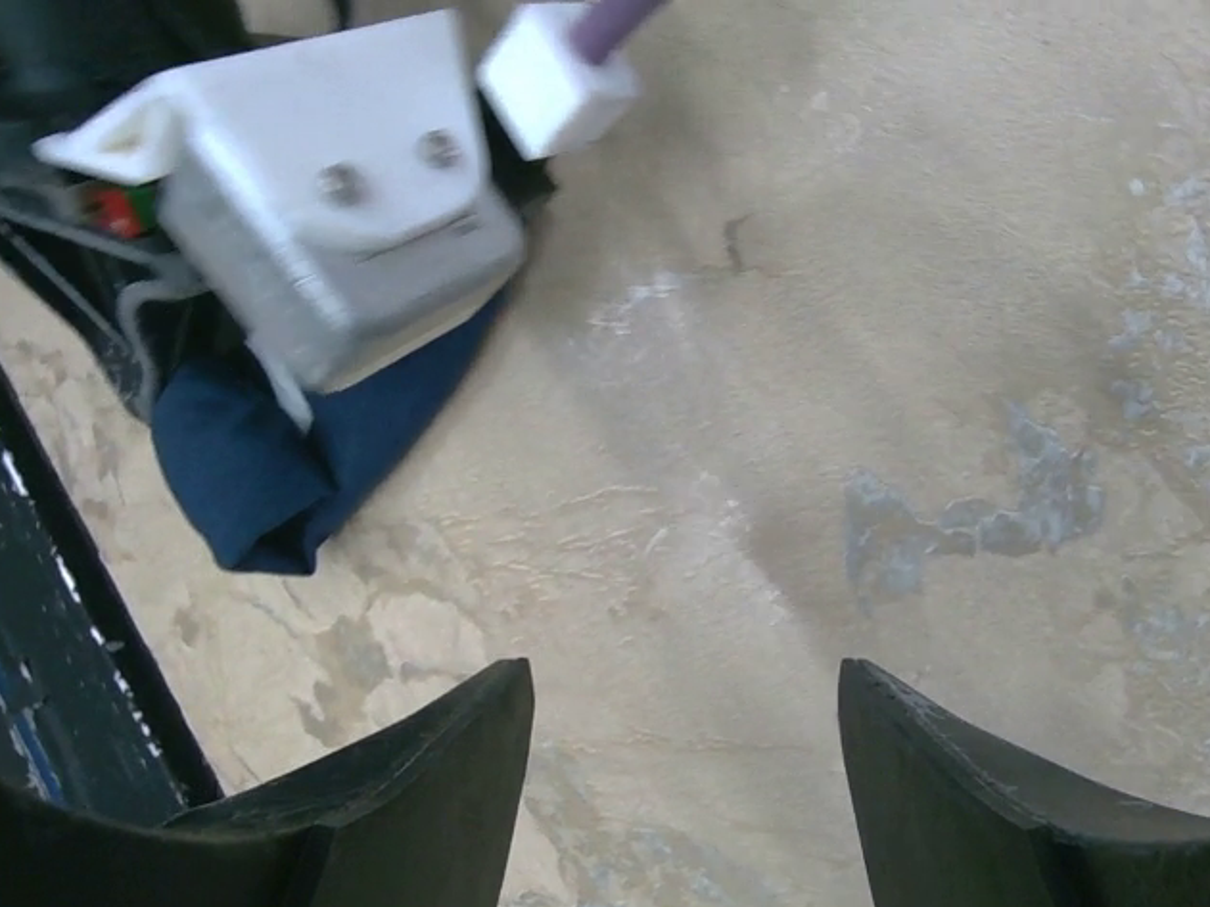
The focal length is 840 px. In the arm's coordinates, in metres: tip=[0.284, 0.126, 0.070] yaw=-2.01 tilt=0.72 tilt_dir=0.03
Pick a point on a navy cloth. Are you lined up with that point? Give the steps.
Navy cloth: pixel (273, 484)
Spot straight below the gripper: (773, 592)
Offset right in the image ≈ -0.136 m
Offset up in the image ≈ 0.023 m
Image right, in the arm's axes = (cos(yaw), sin(yaw)) = (cos(-2.01), sin(-2.01)) = (-0.425, -0.905)
Image up, in the arm's axes = (-sin(yaw), cos(yaw)) = (0.905, -0.425)
Move = offset right * image right + offset up * image up = -0.136 * (-0.425, -0.905) + 0.023 * (0.905, -0.425) = (0.079, 0.113) m
New position = tip + move = (0.284, 0.126) + (0.079, 0.113) = (0.363, 0.239) m
Distance to move = sqrt(0.079^2 + 0.113^2) = 0.138 m
Lined up (within 0.02 m)? 0.138 >= 0.02, so no
